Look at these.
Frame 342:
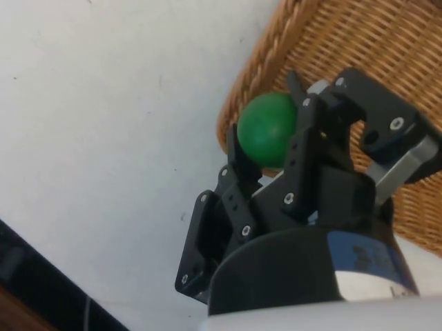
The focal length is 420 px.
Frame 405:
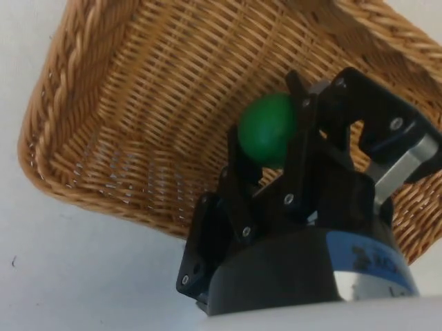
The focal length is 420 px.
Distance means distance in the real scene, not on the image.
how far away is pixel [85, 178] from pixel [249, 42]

It's about 133 millimeters.

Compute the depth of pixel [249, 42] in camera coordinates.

Close to 261 millimeters.

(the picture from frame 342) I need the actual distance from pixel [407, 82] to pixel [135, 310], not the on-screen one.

That's roughly 494 millimeters.

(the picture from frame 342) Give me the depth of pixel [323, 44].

322 millimeters.

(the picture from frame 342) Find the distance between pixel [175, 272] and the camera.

Pixel [175, 272] sits about 557 millimeters away.

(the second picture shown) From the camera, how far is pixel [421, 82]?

I'd say 265 millimeters.

